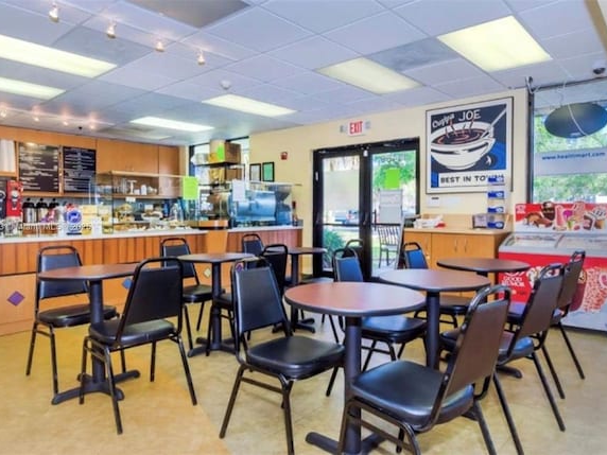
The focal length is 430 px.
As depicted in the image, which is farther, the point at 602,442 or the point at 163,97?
the point at 163,97

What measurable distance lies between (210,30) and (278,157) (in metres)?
4.28

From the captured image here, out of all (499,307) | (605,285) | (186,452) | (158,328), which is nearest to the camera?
(499,307)

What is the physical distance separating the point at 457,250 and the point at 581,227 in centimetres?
127

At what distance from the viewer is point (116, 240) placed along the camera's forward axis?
16.4 ft

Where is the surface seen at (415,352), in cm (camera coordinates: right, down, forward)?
(95, 106, 370)

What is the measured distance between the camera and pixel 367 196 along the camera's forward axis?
6.72 metres

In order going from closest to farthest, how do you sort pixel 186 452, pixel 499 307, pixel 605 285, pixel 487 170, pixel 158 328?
pixel 499 307 → pixel 186 452 → pixel 158 328 → pixel 605 285 → pixel 487 170

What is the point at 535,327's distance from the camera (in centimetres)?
236

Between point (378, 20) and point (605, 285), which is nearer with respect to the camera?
point (378, 20)

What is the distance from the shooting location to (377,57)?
13.8 ft

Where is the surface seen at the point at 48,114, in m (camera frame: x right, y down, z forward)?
(-3.76, -1.67, 6.32)

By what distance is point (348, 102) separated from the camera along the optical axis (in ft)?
19.1

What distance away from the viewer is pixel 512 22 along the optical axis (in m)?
3.53

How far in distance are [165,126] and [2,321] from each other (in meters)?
4.21

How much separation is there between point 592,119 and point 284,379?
455 centimetres

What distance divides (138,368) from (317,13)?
118 inches

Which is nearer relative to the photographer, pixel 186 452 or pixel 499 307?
pixel 499 307

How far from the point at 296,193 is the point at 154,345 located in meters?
4.82

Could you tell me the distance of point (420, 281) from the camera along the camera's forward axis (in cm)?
259

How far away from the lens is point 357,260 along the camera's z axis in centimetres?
342

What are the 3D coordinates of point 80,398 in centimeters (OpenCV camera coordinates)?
(-141, 108, 271)

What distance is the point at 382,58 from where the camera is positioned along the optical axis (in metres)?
4.24
